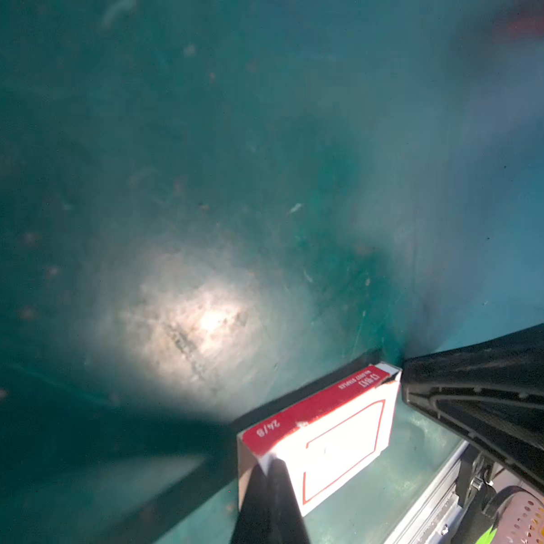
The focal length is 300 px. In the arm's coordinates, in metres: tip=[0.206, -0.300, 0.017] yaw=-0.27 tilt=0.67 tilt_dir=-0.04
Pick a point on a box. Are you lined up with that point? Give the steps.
Box: at (327, 435)
Going straight down, the gripper lands at: (251, 444)
Error right in the image ≈ 0.025 m
Error up in the image ≈ -0.003 m
Image right, in the arm's axes = (cos(yaw), sin(yaw)) = (cos(-0.27), sin(-0.27)) = (0.964, -0.267)
Image up, in the arm's axes = (-sin(yaw), cos(yaw)) = (0.267, 0.964)
Move = error right × image right + error up × image up = 0.025 × (0.964, -0.267) + (-0.003) × (0.267, 0.964) = (0.023, -0.010) m
Goal = tip + move = (0.206, -0.300) + (0.023, -0.010) = (0.229, -0.310) m
Length of the move = √(0.023² + (-0.010)²) = 0.025 m
Lined up (within 0.02 m)? 0.025 ≥ 0.02, so no
